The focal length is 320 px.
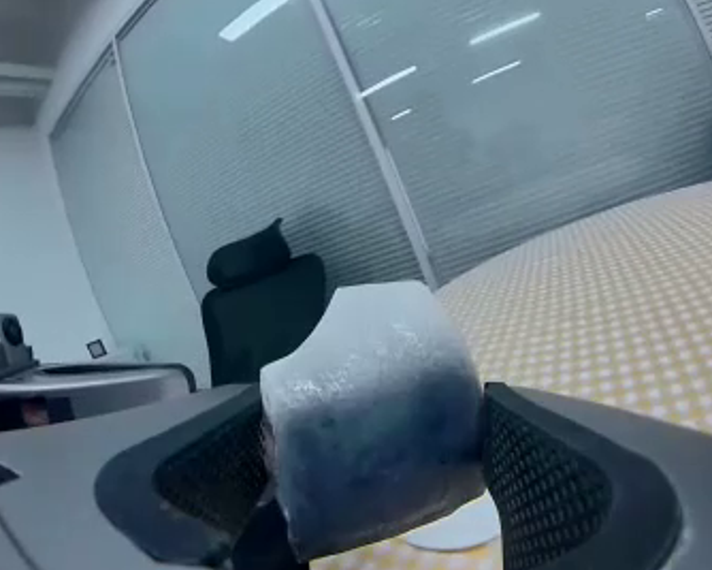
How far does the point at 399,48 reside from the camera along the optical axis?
0.795 meters

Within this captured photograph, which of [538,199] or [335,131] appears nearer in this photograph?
[538,199]

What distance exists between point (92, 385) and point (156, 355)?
1979 mm

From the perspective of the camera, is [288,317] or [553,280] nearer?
[553,280]

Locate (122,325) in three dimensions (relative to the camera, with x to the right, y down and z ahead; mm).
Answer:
(-1477, 301, 1844)

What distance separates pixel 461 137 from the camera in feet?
2.728

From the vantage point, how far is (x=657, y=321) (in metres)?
0.270

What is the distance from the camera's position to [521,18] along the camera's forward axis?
63.9 cm

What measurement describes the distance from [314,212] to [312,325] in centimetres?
41.1

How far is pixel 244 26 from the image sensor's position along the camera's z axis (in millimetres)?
930

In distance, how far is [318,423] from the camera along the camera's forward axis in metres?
0.082

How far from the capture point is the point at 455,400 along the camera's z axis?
0.088 m

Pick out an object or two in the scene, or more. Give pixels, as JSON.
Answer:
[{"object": "plate", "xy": [461, 532]}]

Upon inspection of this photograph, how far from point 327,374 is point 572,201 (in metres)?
0.958

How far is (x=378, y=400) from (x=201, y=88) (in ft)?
4.693

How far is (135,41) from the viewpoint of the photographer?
3.711ft

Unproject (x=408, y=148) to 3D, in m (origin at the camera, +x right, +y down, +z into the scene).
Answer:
(0.156, -0.408, 0.899)

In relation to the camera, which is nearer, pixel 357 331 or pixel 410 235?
pixel 357 331
